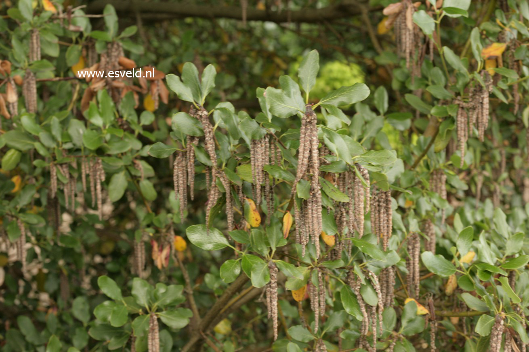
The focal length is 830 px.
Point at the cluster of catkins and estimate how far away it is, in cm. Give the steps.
Pixel: (314, 200)
Edges: (309, 104), (316, 257)
Span in the image = √((316 - 309)² + (257 - 104)²) = 153 px
Real span ≈ 16.3 cm
Depth = focal length × real span / span in the image = 830 × 16.3 / 153 = 88.4 cm
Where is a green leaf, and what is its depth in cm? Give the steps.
Pixel: (346, 95)
Edges: (316, 104), (368, 89)
Span in the image = √((368 - 316)² + (104 - 89)²) = 54 px
Real span ≈ 5.9 cm
Depth = focal length × real span / span in the image = 830 × 5.9 / 54 = 90.7 cm
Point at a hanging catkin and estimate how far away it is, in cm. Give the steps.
Pixel: (273, 296)
Edges: (271, 260), (274, 340)
Span in the image = √((274 - 271)² + (340 - 260)²) = 80 px
Real span ≈ 9.0 cm
Depth = focal length × real span / span in the image = 830 × 9.0 / 80 = 93.4 cm
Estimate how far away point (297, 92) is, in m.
0.903
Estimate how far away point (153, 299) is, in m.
1.163
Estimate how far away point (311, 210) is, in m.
0.884
